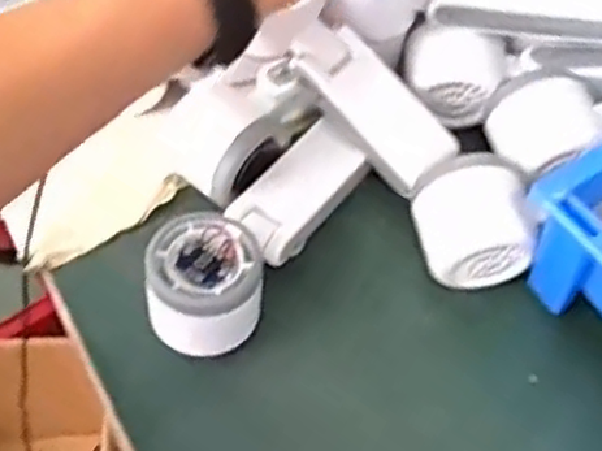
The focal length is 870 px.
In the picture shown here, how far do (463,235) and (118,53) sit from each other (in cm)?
20.2

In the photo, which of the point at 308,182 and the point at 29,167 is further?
the point at 308,182

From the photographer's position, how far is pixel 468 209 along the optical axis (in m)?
0.45

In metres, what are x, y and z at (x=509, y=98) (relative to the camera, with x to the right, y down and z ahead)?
(0.116, -0.072, 0.493)

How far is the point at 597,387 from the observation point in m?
0.45

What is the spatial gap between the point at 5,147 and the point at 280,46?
210 millimetres

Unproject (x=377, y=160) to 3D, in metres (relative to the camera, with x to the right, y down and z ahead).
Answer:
(0.044, -0.037, 0.500)

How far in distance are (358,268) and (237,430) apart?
0.11 m

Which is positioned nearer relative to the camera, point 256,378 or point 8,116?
point 8,116

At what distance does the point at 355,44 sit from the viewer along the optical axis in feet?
1.62

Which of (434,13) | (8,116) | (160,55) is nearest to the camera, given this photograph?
(8,116)

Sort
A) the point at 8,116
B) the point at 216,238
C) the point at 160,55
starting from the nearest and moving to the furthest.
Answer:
the point at 8,116
the point at 160,55
the point at 216,238

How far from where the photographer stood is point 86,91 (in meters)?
0.35

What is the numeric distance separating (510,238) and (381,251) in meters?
0.07

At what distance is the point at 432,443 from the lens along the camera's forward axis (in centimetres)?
44.6

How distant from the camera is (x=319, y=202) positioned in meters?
0.48

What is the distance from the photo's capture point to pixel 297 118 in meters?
0.53

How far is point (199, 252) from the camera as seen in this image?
17.37 inches

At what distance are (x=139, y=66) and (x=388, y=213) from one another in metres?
0.20

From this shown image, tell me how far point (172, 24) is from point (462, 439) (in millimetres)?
249

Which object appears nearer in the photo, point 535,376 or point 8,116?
point 8,116

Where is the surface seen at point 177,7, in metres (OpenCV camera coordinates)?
(-0.050, -0.088, 0.347)

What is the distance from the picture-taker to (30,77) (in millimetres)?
322
